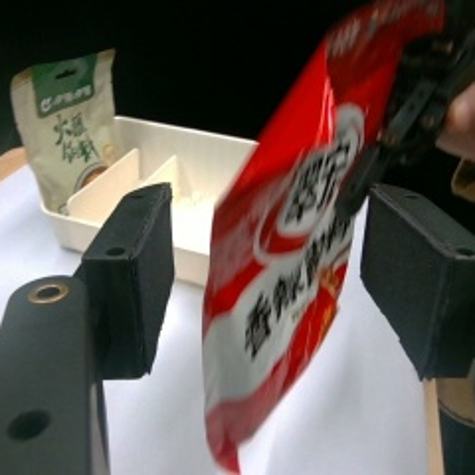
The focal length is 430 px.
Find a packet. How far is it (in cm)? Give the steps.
Location: (62, 90)
Edges: (59, 62), (85, 182)
Size in the image = √((85 - 59)² + (182 - 62)²) = 123 px
Real size ≈ 11.6 cm
Depth = focal length × real size / size in the image = 430 × 11.6 / 123 = 40.6 cm
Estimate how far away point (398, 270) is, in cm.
9.1
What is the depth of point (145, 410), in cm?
30.2
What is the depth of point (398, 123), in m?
0.230
